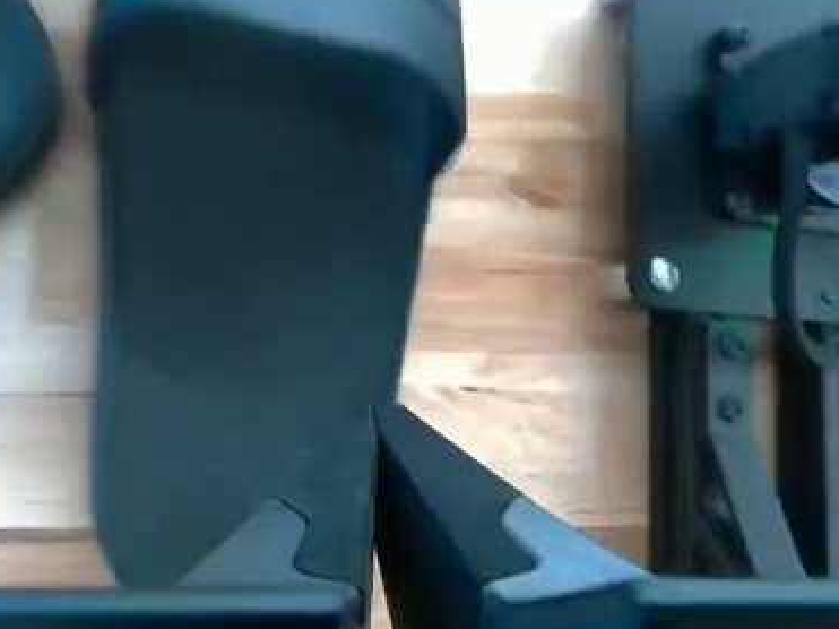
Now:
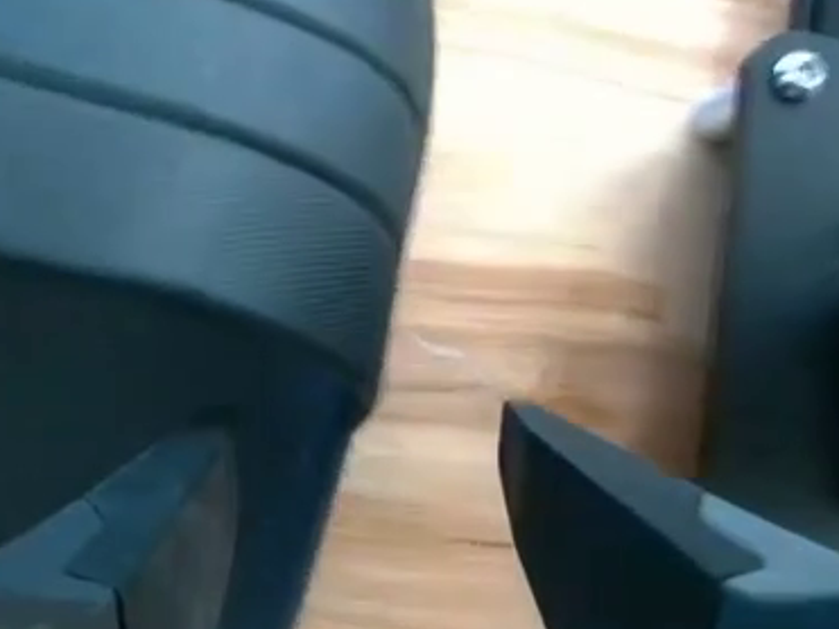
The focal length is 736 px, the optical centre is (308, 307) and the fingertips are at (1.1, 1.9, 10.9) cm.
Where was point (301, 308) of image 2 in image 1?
[423, 60]
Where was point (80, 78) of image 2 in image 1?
out of view
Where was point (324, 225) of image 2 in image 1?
[423, 17]
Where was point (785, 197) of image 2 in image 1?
[660, 33]
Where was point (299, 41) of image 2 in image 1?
out of view
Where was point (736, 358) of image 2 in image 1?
[643, 130]
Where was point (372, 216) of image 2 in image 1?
[443, 16]
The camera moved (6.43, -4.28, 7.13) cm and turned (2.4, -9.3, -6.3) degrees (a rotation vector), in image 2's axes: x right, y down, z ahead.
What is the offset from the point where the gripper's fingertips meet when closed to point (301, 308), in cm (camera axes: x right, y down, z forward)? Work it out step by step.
Same point in image 1: (423, 60)
Lens distortion: small
Without the rotation = (423, 60) rotated by (-2.4, 9.3, 6.3) degrees = (573, 105)
Disparity in x = 573 - 301 = 272 px
Pixels from centre = 573 - 308 = 265 px
Depth = (focal length * move right - pixels from centre * move ahead) / disparity = (736 * 6.43 - 265 * 7.13) / 272 = (4732.48 - 1889.45) / 272 = 2843.03 / 272 = 10.5 cm
Right of the camera = (x - centre x) * depth / focal length = (301 - 308) * 10.5 / 736 = -0.1 cm
Down from the camera = (y - centre y) * depth / focal length = (308 - 307) * 10.5 / 736 = 0.0 cm
Offset = (right, down, depth) - fingertips = (-0.1, 0.0, 10.5) - (1.1, 1.9, 10.9) = (-1.2, -1.9, -0.4) cm
Would the fingertips close on that exact spot? no
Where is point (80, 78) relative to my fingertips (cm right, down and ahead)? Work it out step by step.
Same point in image 1: out of view, so can't triangulate
Depth by eye: about 9.4 cm
Right of the camera = (x - centre x) * depth / focal length = (80 - 308) * 9.4 / 736 = -2.9 cm
Down from the camera = (y - centre y) * depth / focal length = (78 - 307) * 9.4 / 736 = -2.9 cm
Offset = (right, down, depth) - fingertips = (-2.9, -2.9, 9.4) - (1.1, 1.9, 10.9) = (-4.0, -4.8, -1.5) cm
Would the fingertips close on that exact spot? no
